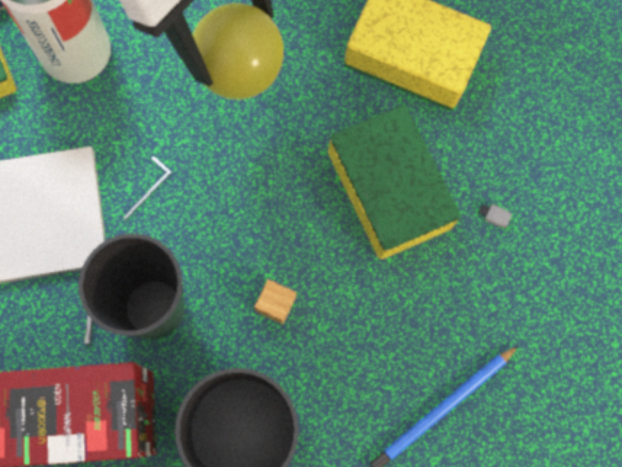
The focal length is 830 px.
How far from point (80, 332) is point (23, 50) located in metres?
0.247

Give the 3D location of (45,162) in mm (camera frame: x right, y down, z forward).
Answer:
(-216, -58, 668)

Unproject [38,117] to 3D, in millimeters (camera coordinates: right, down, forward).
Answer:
(-228, -97, 687)

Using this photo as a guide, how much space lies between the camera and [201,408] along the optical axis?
0.632 m

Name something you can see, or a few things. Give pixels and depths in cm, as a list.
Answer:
- sponge (416, 45): 67.3 cm

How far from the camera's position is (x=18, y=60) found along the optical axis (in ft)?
2.291

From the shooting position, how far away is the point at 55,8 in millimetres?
578

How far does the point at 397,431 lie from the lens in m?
0.638

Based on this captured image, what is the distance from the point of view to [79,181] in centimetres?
66.5

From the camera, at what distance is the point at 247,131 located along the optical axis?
27.22 inches

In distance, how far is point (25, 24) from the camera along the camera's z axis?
0.594 meters

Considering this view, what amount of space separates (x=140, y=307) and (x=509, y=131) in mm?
335

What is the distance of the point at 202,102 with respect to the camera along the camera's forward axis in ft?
2.283
